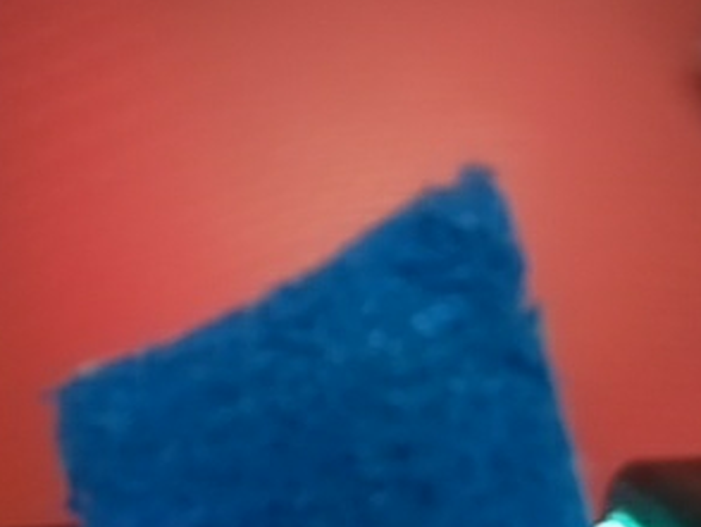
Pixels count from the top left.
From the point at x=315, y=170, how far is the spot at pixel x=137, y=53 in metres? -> 0.061
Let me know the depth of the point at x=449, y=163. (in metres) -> 0.220
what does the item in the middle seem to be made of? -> soft, fuzzy fabric or sponge
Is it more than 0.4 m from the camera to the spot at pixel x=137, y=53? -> No
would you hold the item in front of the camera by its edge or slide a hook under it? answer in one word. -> edge
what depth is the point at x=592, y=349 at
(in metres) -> 0.212
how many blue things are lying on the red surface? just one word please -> one
